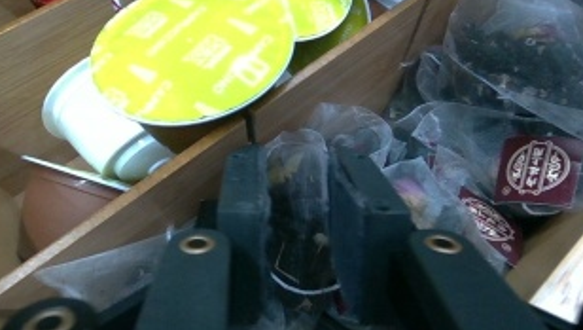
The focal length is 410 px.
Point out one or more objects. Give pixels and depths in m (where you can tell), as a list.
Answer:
- white capsule [99, 128]: 0.123 m
- clear mesh tea bag [298, 209]

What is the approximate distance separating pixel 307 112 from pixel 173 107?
0.135 feet

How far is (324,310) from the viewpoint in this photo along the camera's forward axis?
92 mm

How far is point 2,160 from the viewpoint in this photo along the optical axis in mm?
137

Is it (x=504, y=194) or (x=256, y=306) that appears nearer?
(x=256, y=306)

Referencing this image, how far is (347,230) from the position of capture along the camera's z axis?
3.09 inches

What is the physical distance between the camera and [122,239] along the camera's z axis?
0.090 metres

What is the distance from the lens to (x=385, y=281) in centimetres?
7.5

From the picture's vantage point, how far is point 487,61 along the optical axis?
0.121 metres

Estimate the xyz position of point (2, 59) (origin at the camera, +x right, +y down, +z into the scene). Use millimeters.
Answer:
(-85, -31, 114)

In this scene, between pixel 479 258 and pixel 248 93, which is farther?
pixel 248 93

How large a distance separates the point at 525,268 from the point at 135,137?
111mm

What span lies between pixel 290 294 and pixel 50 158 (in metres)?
0.116

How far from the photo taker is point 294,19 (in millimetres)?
128

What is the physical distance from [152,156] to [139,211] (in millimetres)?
43

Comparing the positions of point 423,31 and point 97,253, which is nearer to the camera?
point 97,253

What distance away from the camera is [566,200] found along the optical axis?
0.105 m

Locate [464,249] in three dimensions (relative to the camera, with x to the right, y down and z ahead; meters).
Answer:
(0.026, 0.013, 0.066)
